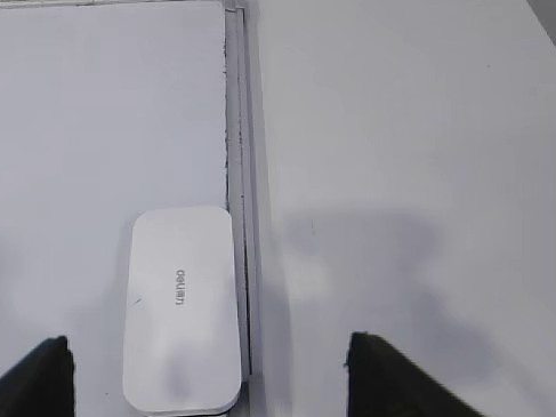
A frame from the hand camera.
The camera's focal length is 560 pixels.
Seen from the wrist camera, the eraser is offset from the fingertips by one centimetre to the left.
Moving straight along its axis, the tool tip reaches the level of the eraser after sixteen centimetres.
